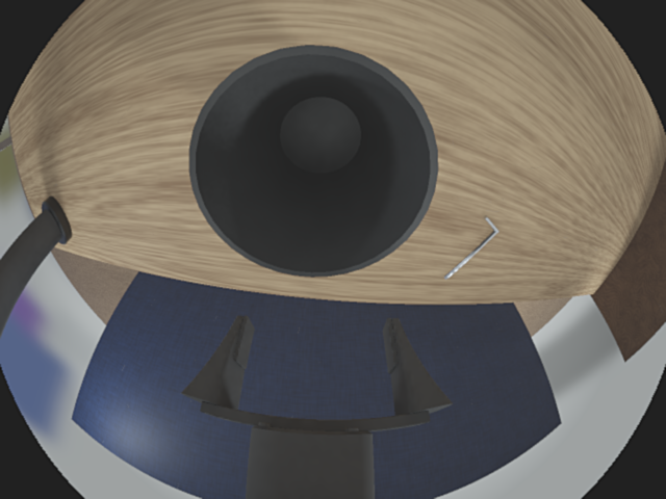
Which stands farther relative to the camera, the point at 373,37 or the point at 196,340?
the point at 196,340

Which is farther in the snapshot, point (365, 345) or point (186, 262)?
point (365, 345)

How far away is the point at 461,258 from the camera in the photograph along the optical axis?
211 millimetres

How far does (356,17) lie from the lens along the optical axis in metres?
0.080

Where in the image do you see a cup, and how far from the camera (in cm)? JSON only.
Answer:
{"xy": [313, 161], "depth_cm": 14.4}

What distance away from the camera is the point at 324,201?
0.127 metres

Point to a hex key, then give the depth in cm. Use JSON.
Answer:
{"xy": [477, 248], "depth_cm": 19.8}

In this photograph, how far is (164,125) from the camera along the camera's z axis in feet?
0.385

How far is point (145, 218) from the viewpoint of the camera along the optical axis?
0.172 meters

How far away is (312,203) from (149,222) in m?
0.192

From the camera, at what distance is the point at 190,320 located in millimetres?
514

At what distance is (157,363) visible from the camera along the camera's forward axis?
0.389 meters

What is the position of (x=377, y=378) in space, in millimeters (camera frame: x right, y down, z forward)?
(112, 327, 480)

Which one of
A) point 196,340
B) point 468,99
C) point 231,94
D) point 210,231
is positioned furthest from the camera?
point 196,340

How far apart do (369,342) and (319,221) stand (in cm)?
53.4

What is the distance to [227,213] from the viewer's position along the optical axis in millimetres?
83

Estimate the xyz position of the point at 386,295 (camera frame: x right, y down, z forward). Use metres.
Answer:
(0.063, 0.054, 0.247)

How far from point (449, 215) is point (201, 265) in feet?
0.852

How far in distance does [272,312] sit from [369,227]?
1.850ft
